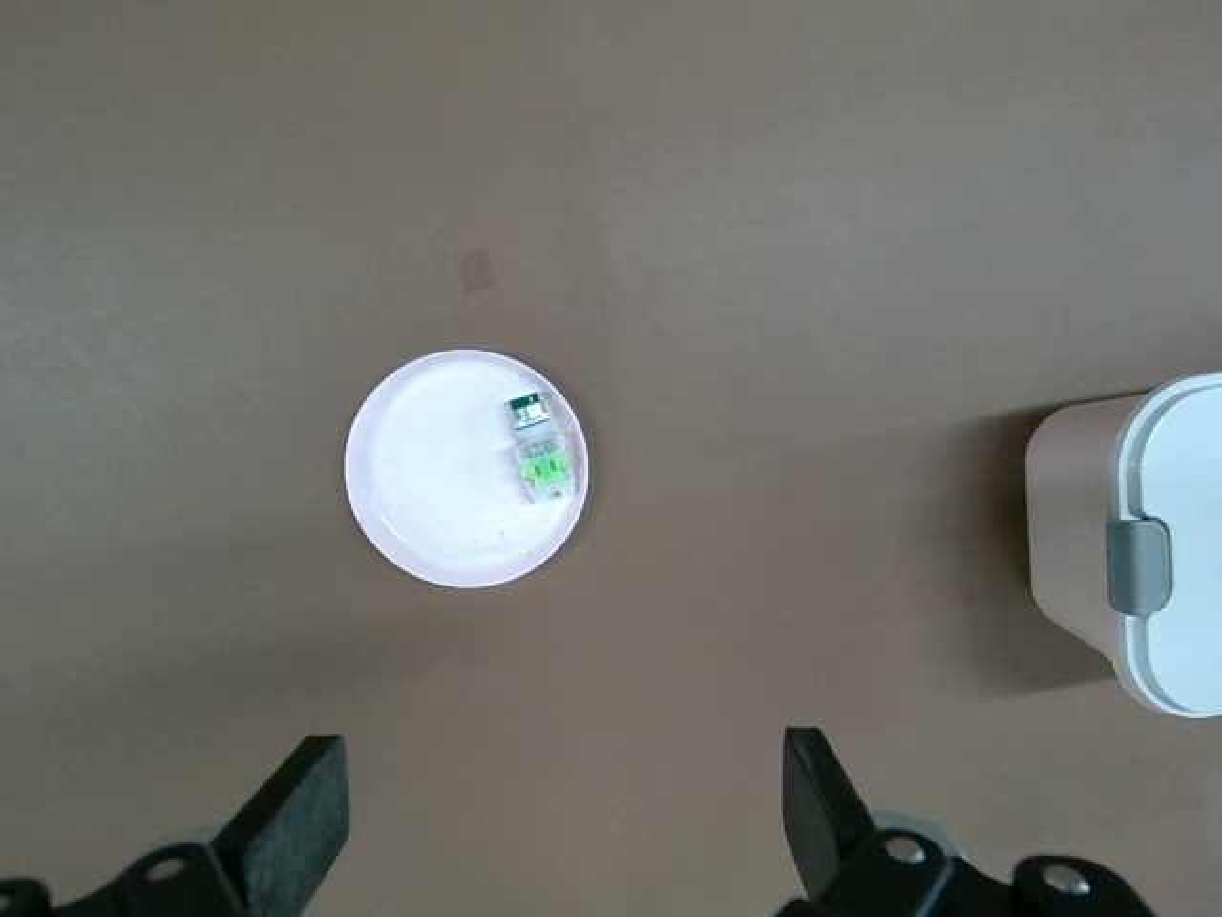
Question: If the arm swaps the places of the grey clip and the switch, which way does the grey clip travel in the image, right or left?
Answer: left

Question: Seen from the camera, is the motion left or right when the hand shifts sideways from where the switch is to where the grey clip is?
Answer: right

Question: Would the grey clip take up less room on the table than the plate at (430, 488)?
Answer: yes

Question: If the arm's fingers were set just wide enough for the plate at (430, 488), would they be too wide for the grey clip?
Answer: yes

